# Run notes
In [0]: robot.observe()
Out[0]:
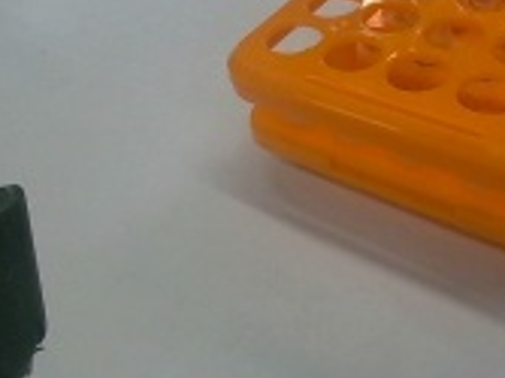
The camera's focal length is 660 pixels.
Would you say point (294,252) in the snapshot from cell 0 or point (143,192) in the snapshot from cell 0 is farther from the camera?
point (143,192) in the snapshot from cell 0
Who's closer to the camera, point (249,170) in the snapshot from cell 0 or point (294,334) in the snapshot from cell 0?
point (294,334) in the snapshot from cell 0
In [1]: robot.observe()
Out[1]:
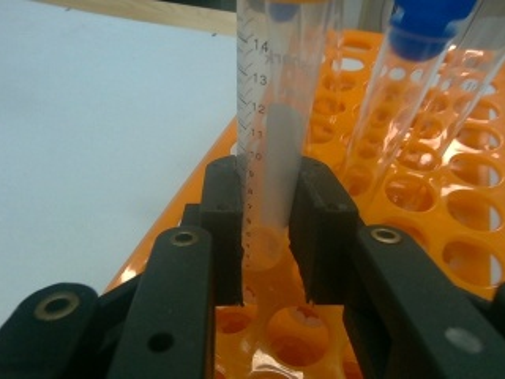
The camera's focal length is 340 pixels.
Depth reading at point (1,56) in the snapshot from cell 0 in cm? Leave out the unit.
34.1
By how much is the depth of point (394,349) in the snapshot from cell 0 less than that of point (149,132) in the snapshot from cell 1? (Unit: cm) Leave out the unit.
6.1
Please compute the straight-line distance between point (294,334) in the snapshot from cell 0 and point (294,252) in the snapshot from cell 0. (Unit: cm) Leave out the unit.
3.1
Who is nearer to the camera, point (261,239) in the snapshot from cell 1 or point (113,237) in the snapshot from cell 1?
point (261,239) in the snapshot from cell 1
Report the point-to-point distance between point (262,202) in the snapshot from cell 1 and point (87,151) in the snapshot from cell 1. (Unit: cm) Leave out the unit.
18.4
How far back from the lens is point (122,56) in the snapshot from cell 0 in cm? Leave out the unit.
32.0
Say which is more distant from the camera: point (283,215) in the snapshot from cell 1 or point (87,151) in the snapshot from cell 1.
point (87,151) in the snapshot from cell 1
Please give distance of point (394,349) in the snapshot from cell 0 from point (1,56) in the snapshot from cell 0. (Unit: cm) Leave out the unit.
25.4
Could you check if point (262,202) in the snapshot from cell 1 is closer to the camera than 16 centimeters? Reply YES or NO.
YES.
